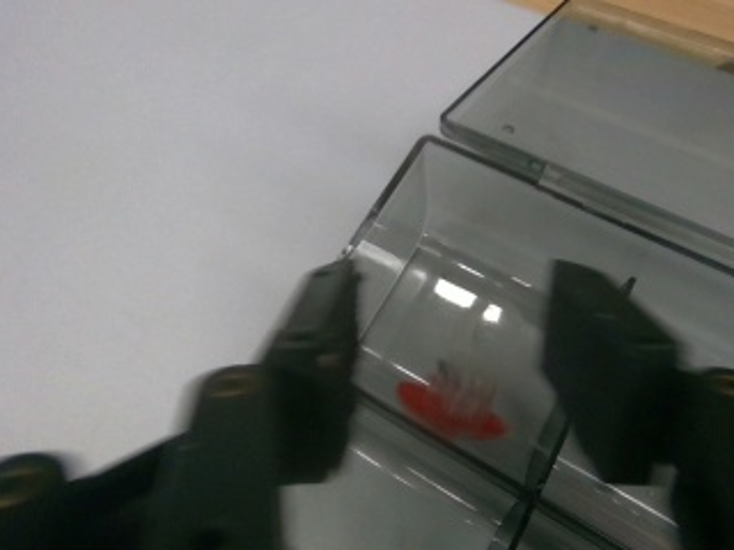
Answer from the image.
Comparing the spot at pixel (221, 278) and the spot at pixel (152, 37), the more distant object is the spot at pixel (152, 37).
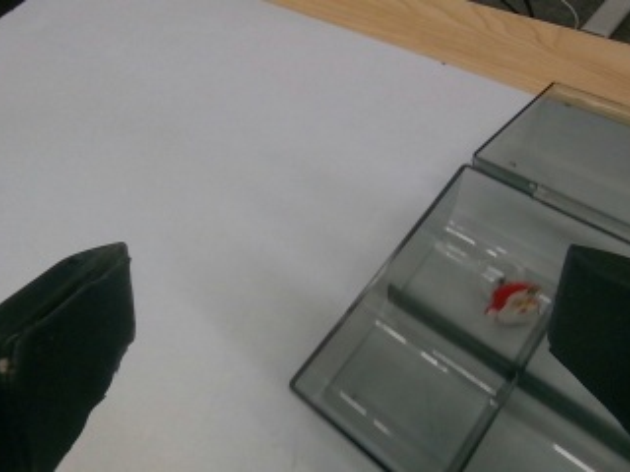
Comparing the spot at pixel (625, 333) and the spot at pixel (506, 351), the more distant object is the spot at pixel (506, 351).
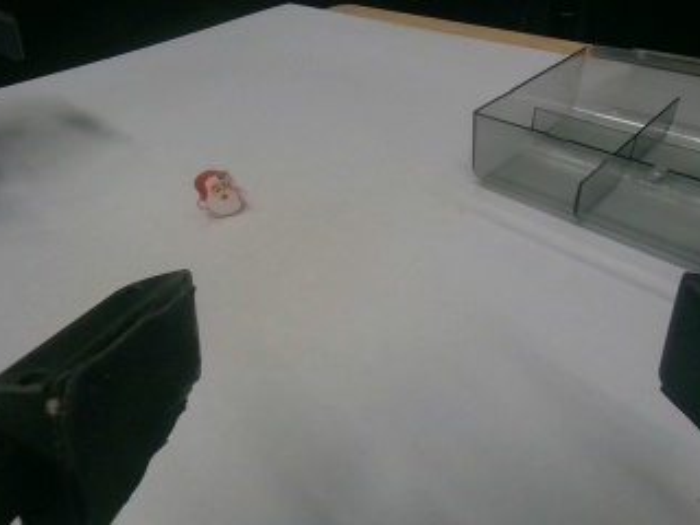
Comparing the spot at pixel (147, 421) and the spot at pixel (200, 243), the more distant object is the spot at pixel (200, 243).
